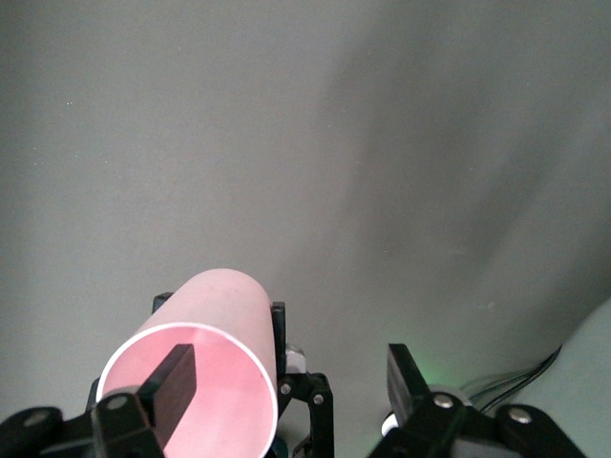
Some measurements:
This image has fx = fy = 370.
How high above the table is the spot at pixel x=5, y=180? 0 mm.
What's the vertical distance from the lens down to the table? 503 mm.
